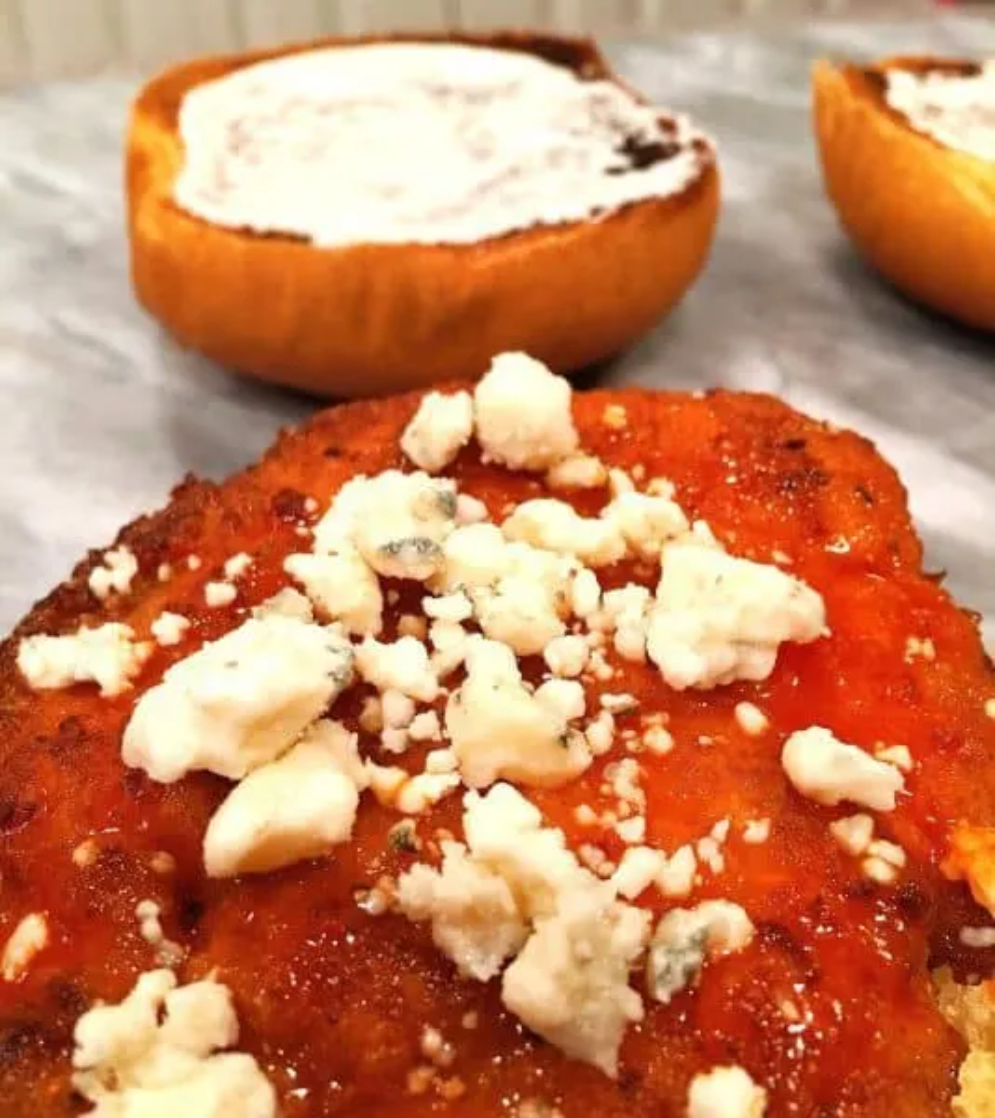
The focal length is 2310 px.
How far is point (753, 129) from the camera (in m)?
0.511
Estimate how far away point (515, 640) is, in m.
0.294
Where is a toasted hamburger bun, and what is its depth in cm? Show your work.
Pixel: (401, 286)
Opposite edges: (133, 258), (692, 280)
Size in the image = √((692 − 133)² + (280 − 258)²) = 559 px
True size ≈ 9.4 cm
Depth = focal length × true size / size in the image = 2310 × 9.4 / 559 = 38.8 cm
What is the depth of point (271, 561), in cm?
31.0
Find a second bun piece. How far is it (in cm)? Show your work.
Pixel: (412, 207)
Opposite edges: (133, 213), (714, 207)
Size in the image = √((714 − 133)² + (213 − 207)²) = 581 px
True size ≈ 10.0 cm
Depth = focal length × true size / size in the image = 2310 × 10.0 / 581 = 39.8 cm
